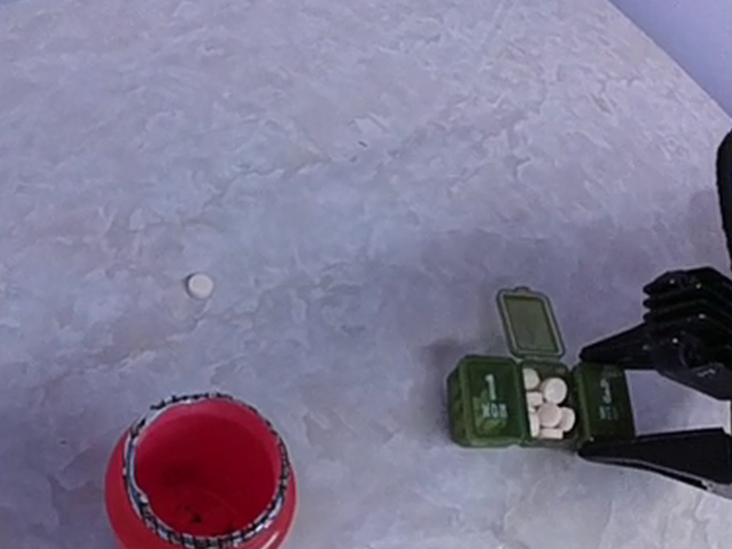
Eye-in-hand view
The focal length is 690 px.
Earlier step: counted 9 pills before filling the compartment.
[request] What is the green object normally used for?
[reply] Organizing pills by day
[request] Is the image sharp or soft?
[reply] Somewhat soft and grainy
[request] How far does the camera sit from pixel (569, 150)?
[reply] ~0.466 meters.
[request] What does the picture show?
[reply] A black gripper is by a green pill organizer with one open compartment full of white pills, on a mottled grey surface with a loose pill and a red container.
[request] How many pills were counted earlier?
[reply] 9 pills
